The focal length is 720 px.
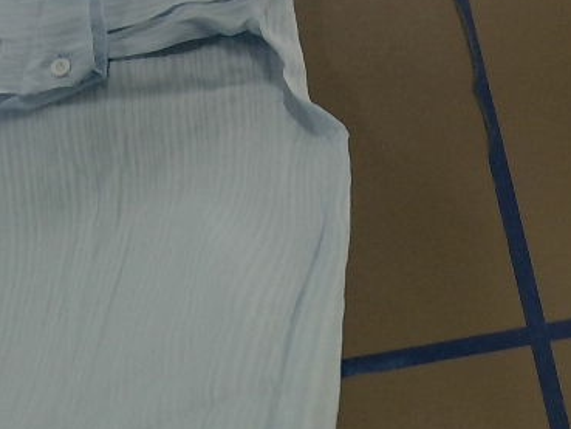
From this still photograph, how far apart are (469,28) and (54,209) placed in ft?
0.86

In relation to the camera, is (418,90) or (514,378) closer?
(514,378)

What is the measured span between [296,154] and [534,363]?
172 millimetres

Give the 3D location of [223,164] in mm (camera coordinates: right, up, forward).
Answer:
(-36, 29, 414)

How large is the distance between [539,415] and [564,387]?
20mm

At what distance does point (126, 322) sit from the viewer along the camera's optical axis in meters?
0.39

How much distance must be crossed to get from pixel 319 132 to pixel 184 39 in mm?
102

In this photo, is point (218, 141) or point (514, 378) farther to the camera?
point (218, 141)

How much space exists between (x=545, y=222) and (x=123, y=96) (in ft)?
0.83

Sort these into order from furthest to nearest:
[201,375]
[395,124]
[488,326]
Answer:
[395,124] → [488,326] → [201,375]

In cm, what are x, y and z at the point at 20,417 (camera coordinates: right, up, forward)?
(-14.1, -10.8, 36.9)

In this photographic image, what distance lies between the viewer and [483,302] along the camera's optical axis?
1.286ft

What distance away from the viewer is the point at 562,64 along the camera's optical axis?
41.7 centimetres

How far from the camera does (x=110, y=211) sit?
41.3 cm

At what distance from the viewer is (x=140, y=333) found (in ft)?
1.25

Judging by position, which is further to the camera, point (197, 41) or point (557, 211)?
point (197, 41)

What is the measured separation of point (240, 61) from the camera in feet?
1.41

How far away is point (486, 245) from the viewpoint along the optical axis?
1.308 feet

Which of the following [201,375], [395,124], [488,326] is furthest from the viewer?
[395,124]

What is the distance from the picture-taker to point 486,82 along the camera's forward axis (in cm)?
41.8

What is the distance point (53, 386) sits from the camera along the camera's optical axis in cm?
37.4

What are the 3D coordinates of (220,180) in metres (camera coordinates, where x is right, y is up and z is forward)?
(-0.037, 0.020, 0.411)

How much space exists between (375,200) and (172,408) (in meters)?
0.16
